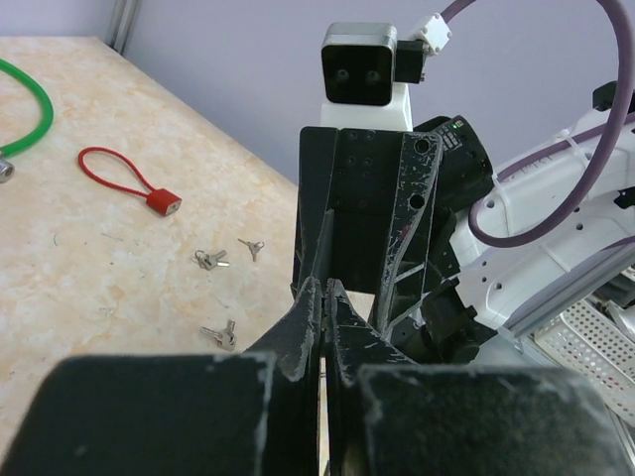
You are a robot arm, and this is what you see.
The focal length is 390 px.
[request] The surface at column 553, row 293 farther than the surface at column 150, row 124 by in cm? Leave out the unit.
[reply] 12.9
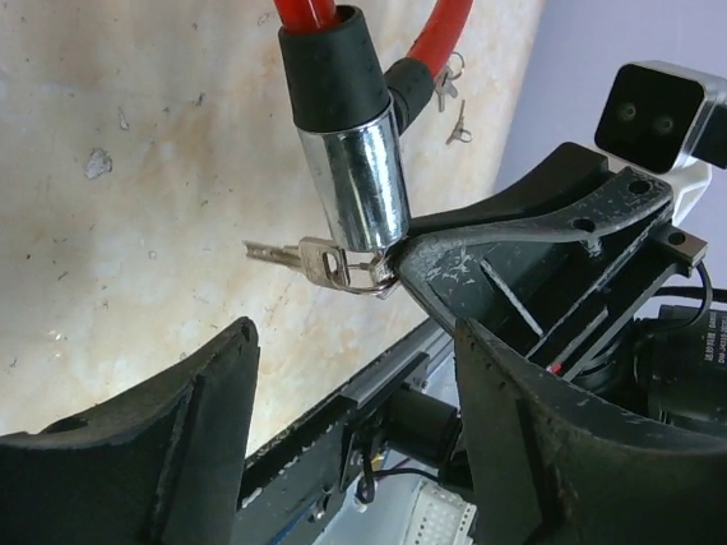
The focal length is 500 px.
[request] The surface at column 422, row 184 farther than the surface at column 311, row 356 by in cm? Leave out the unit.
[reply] 8.9
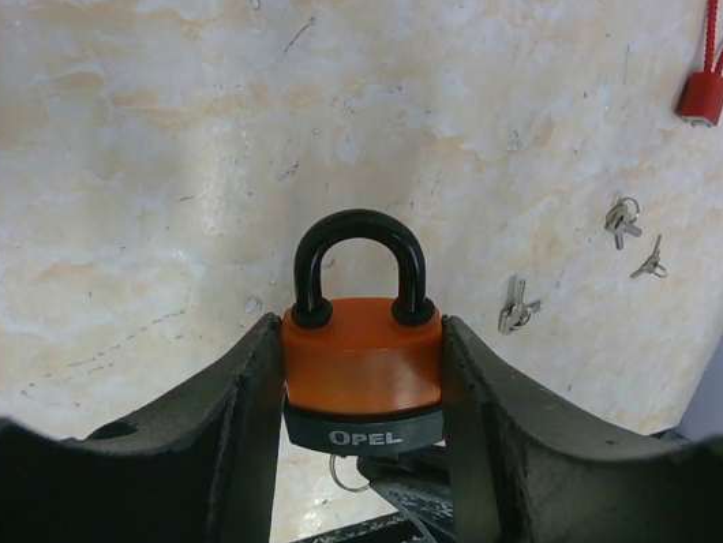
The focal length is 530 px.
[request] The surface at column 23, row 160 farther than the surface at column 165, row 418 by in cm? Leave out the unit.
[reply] 9.9
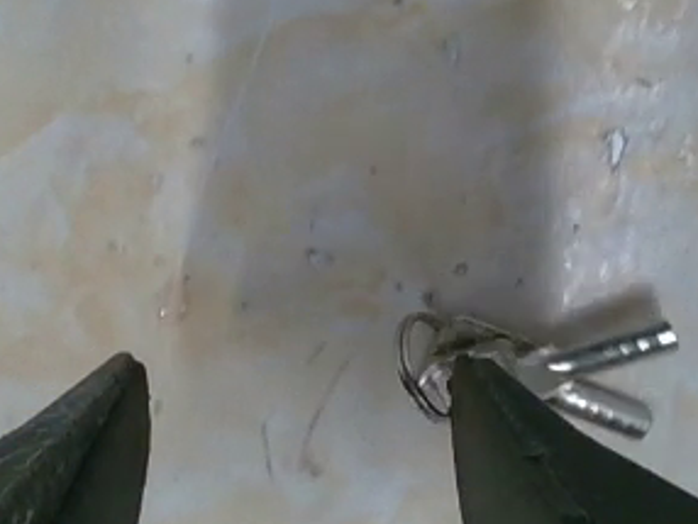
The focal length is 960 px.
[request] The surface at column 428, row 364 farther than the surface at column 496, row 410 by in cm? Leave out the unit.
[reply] 5.4
